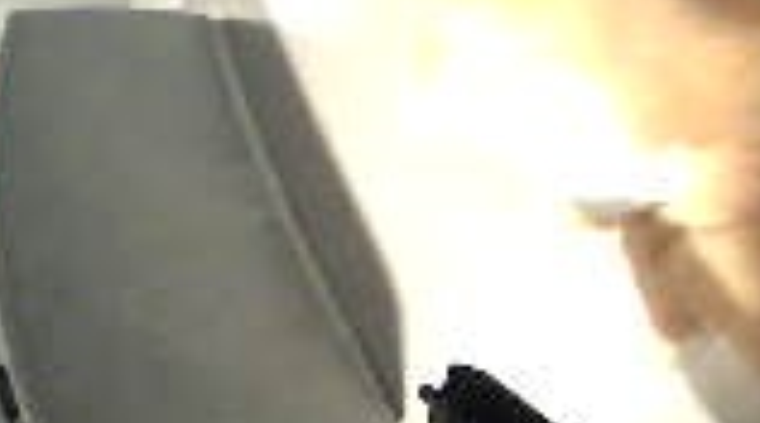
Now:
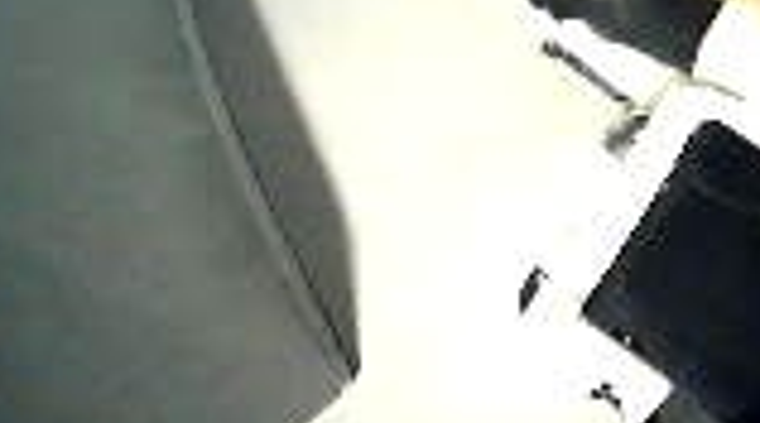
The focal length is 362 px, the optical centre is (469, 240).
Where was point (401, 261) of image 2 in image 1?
[443, 328]
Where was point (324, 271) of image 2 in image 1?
[374, 333]
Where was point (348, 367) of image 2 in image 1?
[394, 415]
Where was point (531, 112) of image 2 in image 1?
[545, 215]
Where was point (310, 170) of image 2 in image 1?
[362, 250]
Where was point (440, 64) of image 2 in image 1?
[471, 175]
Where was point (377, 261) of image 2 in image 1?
[422, 327]
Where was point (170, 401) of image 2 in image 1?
out of view
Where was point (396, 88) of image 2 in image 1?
[437, 191]
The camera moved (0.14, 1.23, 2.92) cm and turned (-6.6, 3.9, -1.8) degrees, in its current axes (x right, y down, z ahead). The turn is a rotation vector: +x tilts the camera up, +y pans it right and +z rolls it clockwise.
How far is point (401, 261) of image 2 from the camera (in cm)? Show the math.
In image 1: (443, 328)
Lens distortion: small
Corrected for the turn = (443, 328) rotated by (6.6, -3.9, 1.8) degrees = (417, 284)
Parallax in y = 284 − 261 = 23 px
Pixels from centre = 284 − 240 = 44 px
Depth = (focal length × move down − pixels from centre × move ahead) ÷ parallax = (362 × 1.23 − 44 × 2.92) ÷ 23 = (445.26 − 128.48) ÷ 23 = 316.78 ÷ 23 = 13.8 cm
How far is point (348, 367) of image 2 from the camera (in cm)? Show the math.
In image 1: (394, 415)
Lens distortion: too large to triangulate
Estimated depth ≈ 17.0 cm
